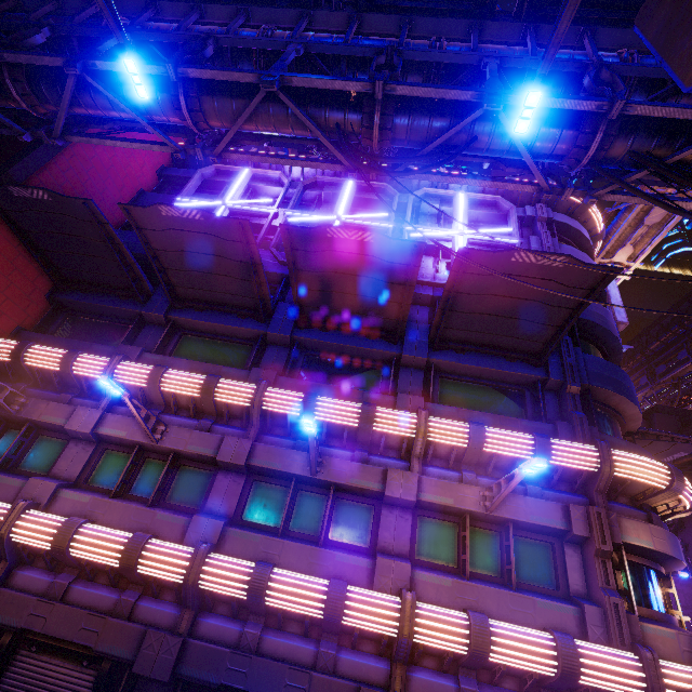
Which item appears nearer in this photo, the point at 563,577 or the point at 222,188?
the point at 563,577

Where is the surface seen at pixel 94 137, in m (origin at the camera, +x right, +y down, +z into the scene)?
(-7.41, -6.13, 10.20)

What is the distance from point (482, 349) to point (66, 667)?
46.6 feet

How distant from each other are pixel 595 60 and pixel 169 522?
15.9 m

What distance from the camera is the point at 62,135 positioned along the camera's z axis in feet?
33.8

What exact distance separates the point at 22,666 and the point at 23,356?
8.67 metres

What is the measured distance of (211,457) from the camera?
10.4 meters

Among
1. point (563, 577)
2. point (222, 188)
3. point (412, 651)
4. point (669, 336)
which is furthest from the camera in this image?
point (669, 336)

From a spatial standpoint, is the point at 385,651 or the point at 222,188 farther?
the point at 222,188

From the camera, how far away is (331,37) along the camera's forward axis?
9938mm

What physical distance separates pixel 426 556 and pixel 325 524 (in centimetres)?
292

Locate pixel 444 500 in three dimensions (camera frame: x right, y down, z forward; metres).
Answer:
(2.77, 4.31, 9.69)

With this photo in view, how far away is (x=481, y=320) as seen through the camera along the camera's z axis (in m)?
11.4

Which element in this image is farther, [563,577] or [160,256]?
[160,256]

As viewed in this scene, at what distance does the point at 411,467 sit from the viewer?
10.2m

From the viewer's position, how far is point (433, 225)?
16094 millimetres

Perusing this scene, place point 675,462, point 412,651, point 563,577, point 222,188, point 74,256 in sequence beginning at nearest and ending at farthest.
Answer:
point 412,651 < point 563,577 < point 74,256 < point 222,188 < point 675,462

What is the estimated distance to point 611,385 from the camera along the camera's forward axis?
11891mm

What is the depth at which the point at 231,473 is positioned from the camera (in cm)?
1049

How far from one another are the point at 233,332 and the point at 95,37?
391 inches

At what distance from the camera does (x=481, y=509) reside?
31.3ft

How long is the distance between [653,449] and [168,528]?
20.7 meters

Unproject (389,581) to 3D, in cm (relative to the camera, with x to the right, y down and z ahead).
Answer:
(108, 580, 854)
